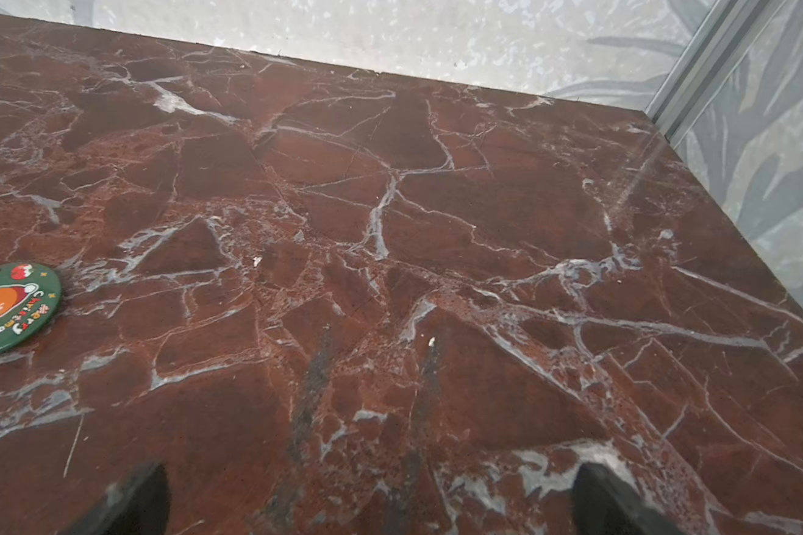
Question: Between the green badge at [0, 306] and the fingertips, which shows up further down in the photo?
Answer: the fingertips

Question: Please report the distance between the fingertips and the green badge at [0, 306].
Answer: 0.184 m

